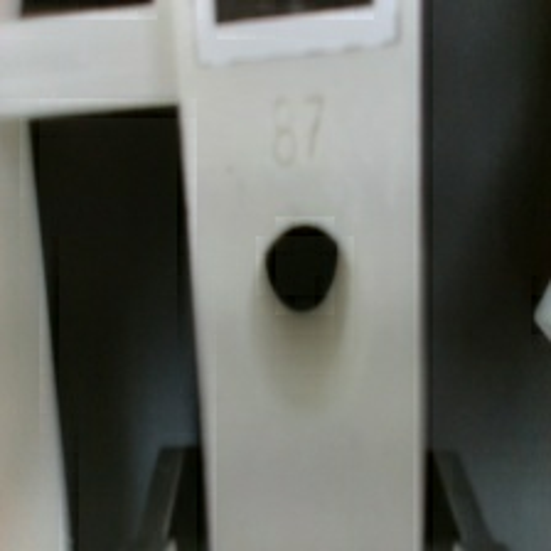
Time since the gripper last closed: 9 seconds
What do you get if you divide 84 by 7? Dividing 84 by 7 gives 12.
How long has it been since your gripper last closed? It has been 9 seconds since the gripper last closed.
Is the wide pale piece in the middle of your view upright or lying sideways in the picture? Upright
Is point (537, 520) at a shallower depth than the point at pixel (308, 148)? No
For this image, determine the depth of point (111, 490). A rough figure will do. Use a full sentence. The photo places point (111, 490) at a depth of 3 in.
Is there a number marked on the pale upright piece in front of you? Yes, there is a faint number on it.
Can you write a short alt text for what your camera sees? A blurry close-up of a pale upright panel with a dark hole and a faint marking above it.
